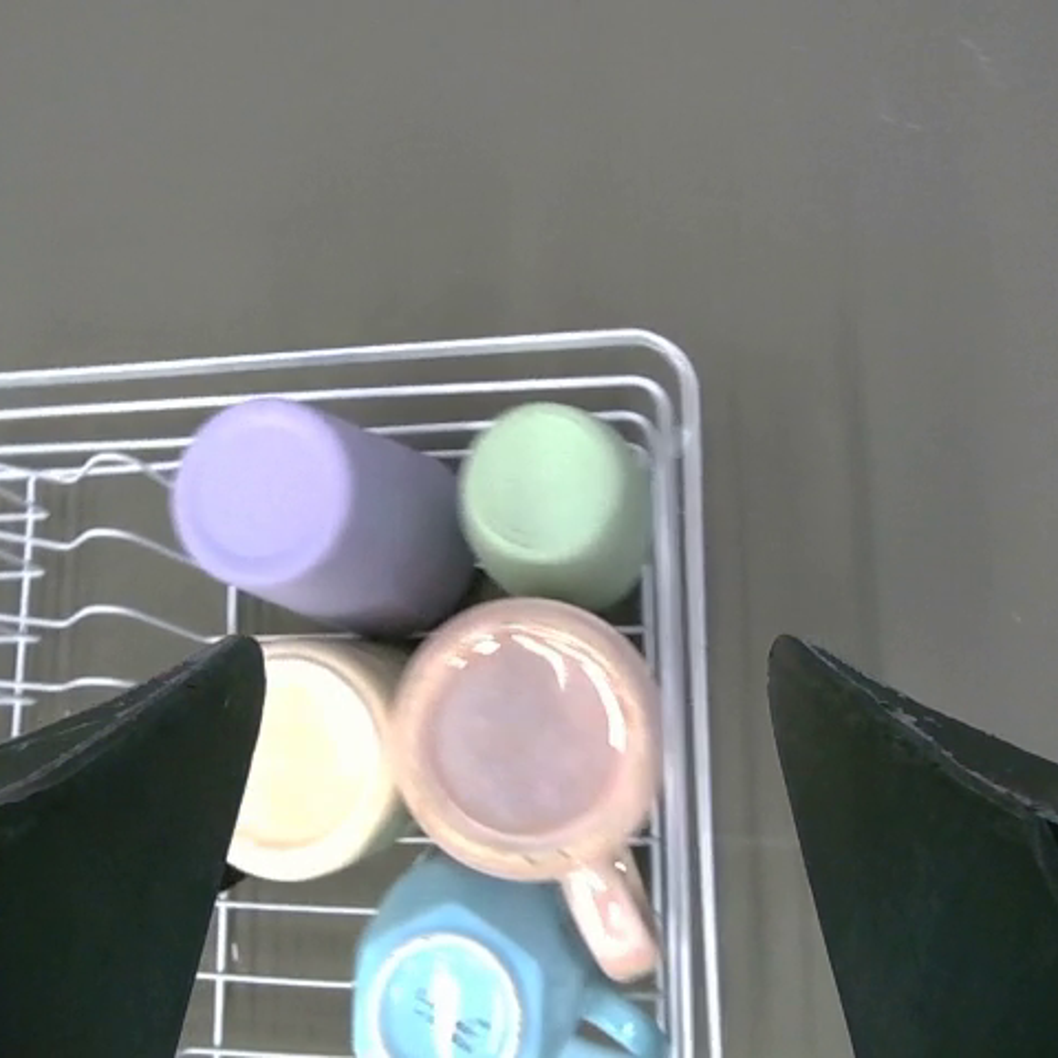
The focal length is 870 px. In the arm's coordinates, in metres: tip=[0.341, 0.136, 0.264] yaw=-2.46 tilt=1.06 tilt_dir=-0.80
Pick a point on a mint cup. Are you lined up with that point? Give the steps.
Mint cup: at (554, 503)
Spot straight below the gripper: (577, 671)
Gap right in the picture ≈ -0.008 m
Gap up in the picture ≈ 0.054 m
Picture right, in the arm's axes = (cos(yaw), sin(yaw)) = (cos(-2.46), sin(-2.46)) = (-0.777, -0.630)
Picture up, in the arm's axes = (-sin(yaw), cos(yaw)) = (0.630, -0.777)
Move = gap right * picture right + gap up * picture up = -0.008 * (-0.777, -0.630) + 0.054 * (0.630, -0.777) = (0.040, -0.037) m
Goal = tip + move = (0.341, 0.136) + (0.040, -0.037) = (0.381, 0.099) m
Distance to move = sqrt(0.040^2 + (-0.037)^2) = 0.054 m
Lined up (within 0.02 m)? 0.054 >= 0.02, so no
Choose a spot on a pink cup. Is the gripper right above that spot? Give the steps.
Pink cup: at (525, 739)
Spot straight below the gripper: (577, 671)
Gap right in the picture ≈ -0.015 m
Gap up in the picture ≈ -0.020 m
Picture right, in the arm's axes = (cos(yaw), sin(yaw)) = (cos(-2.46), sin(-2.46)) = (-0.777, -0.630)
Picture up, in the arm's axes = (-sin(yaw), cos(yaw)) = (0.630, -0.777)
Move = gap right * picture right + gap up * picture up = -0.015 * (-0.777, -0.630) + (-0.020) * (0.630, -0.777) = (-0.001, 0.025) m
Goal = tip + move = (0.341, 0.136) + (-0.001, 0.025) = (0.340, 0.161) m
Distance to move = sqrt((-0.001)^2 + 0.025^2) = 0.025 m
Lined up (within 0.02 m)? 0.025 >= 0.02, so no
